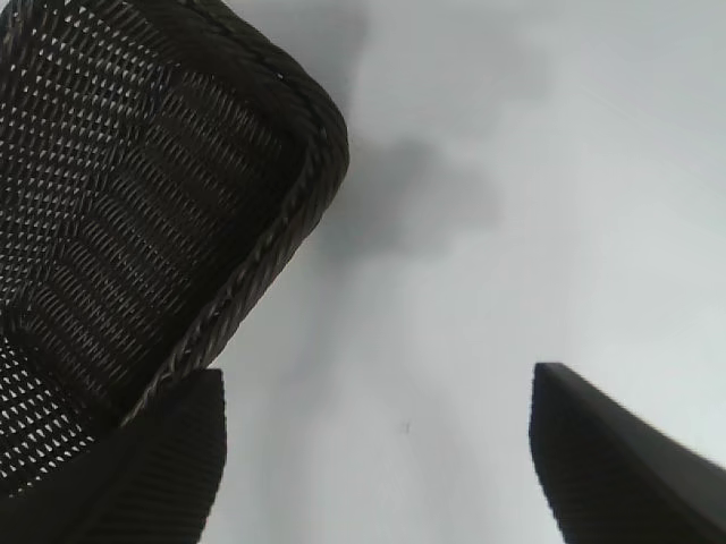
What's the depth of the spot at pixel (383,83) in this frame? In mm, please. -> about 331 mm
Along the viewing direction, how far away is the spot at pixel (445,91)? In mm, please. -> about 322 mm
Is the spot at pixel (643,240) or the spot at pixel (158,129) the nearer one? -> the spot at pixel (643,240)
What distance separates the spot at pixel (267,486) from the camera? In mm, please. -> about 331 mm
What's the camera depth reading for the spot at pixel (545,234)? In mm, please. -> about 302 mm
What distance is the spot at pixel (551,136) from the camera at? In mm, please. -> about 305 mm
